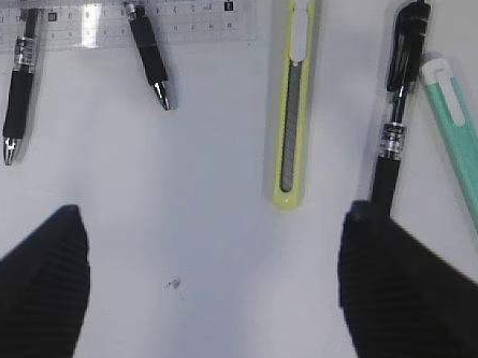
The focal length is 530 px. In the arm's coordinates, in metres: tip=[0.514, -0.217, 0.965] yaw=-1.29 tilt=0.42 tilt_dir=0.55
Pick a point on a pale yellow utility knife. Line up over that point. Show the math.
Pale yellow utility knife: pixel (293, 96)
Going straight down, the gripper lands at: (239, 146)
Error right in the picture ≈ 0.030 m
Error up in the picture ≈ 0.028 m
Picture right, in the arm's axes = (cos(yaw), sin(yaw)) = (cos(-1.29), sin(-1.29)) = (0.277, -0.961)
Picture up, in the arm's axes = (-sin(yaw), cos(yaw)) = (0.961, 0.277)
Move = error right · picture right + error up · picture up = 0.030 · (0.277, -0.961) + 0.028 · (0.961, 0.277) = (0.035, -0.021) m
Goal = tip + move = (0.514, -0.217) + (0.035, -0.021) = (0.549, -0.238) m
Distance to move = √(0.035² + (-0.021)²) = 0.041 m
Lined up to begin with (within 0.02 m)? 0.041 ≥ 0.02, so no
